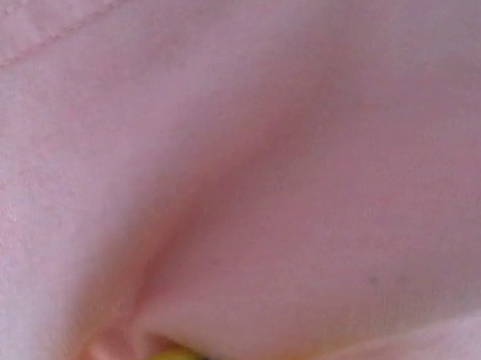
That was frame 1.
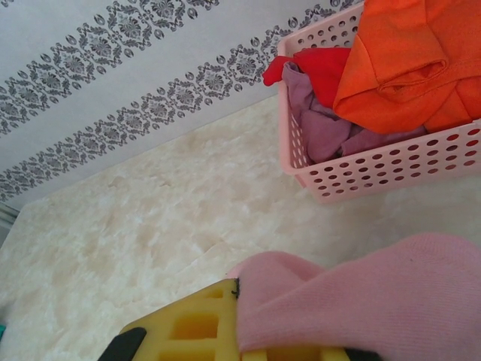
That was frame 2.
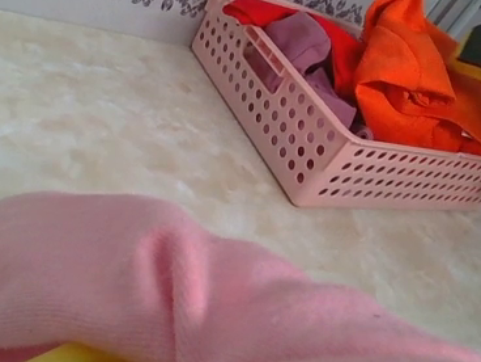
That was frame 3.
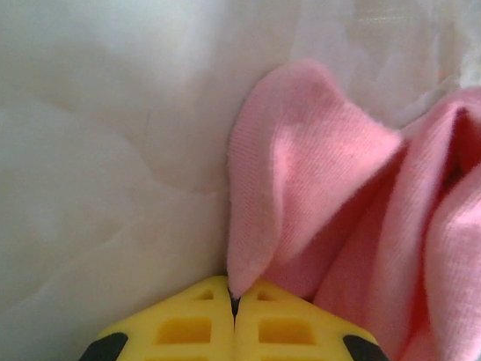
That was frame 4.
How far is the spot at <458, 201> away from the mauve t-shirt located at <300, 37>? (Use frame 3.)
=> roughly 26.4cm
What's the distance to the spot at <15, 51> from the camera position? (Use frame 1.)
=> About 7.4cm from the camera.
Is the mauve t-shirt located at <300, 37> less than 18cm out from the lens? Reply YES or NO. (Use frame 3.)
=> NO
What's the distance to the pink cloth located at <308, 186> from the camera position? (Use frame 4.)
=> It's roughly 8.2cm from the lens.
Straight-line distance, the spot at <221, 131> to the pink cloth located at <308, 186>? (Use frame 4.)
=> Approximately 2.4cm.
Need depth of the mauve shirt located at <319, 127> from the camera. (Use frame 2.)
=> It's roughly 31.7cm from the lens.
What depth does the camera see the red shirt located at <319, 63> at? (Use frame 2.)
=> About 31.6cm from the camera.
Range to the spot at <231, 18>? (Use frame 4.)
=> It's roughly 7.2cm from the lens.
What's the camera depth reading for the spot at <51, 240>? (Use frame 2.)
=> Looks like 60.7cm.
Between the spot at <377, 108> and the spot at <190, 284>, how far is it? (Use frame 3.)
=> Estimated: 38.3cm.
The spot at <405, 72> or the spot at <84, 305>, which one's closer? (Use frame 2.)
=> The spot at <405, 72>, I think.
